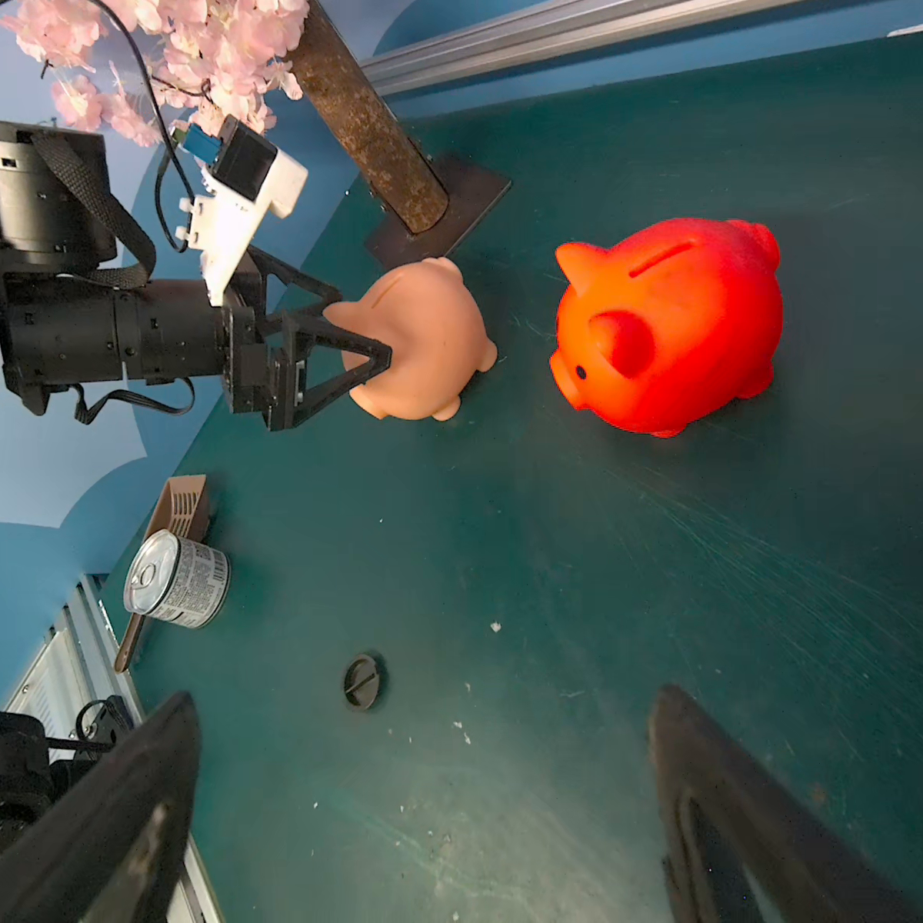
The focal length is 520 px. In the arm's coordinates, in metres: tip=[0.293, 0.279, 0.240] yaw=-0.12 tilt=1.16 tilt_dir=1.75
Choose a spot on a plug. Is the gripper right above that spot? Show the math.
Plug: pixel (364, 680)
Where the gripper would land: (670, 795)
Error right in the image ≈ -0.187 m
Error up in the image ≈ 0.068 m
Image right, in the arm's axes = (cos(yaw), sin(yaw)) = (cos(-0.12), sin(-0.12)) = (0.993, -0.120)
Image up, in the arm's axes = (-sin(yaw), cos(yaw)) = (0.120, 0.993)
Move = error right × image right + error up × image up = -0.187 × (0.993, -0.120) + 0.068 × (0.120, 0.993) = (-0.178, 0.090) m
Target = tip + move = (0.293, 0.279) + (-0.178, 0.090) = (0.115, 0.369) m
Distance to move = √((-0.178)² + 0.090²) = 0.199 m
Lined up (within 0.02 m)? 0.199 ≥ 0.02, so no
